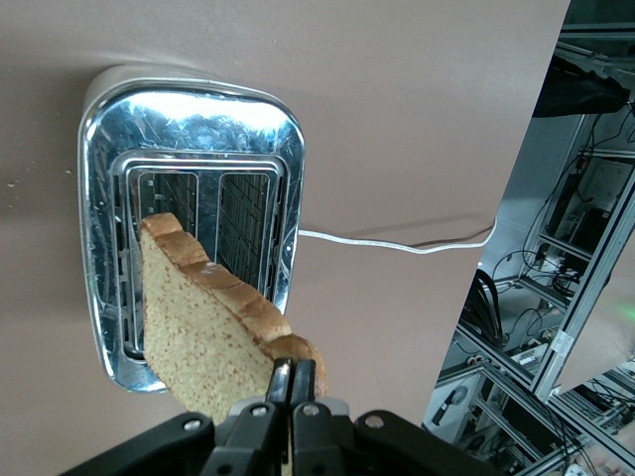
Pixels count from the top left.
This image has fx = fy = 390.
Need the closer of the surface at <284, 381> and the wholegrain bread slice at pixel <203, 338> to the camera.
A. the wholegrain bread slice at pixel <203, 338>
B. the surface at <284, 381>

B. the surface at <284, 381>

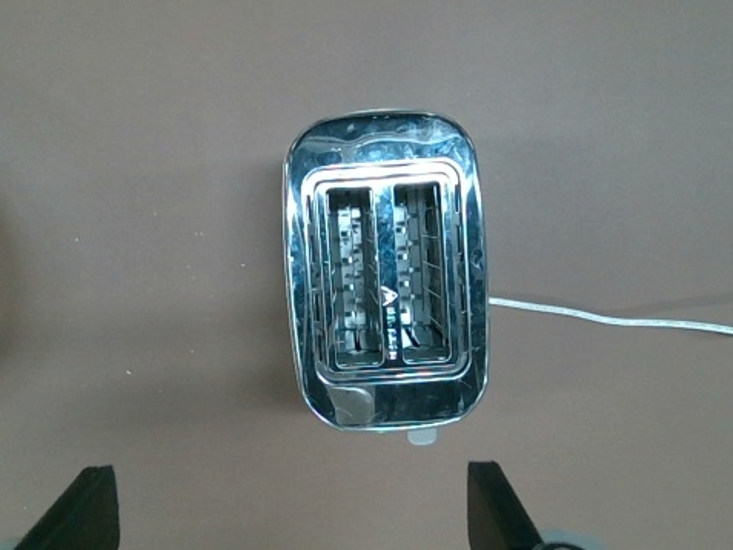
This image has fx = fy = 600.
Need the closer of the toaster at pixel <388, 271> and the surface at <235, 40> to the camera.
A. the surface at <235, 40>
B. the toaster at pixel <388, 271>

B. the toaster at pixel <388, 271>

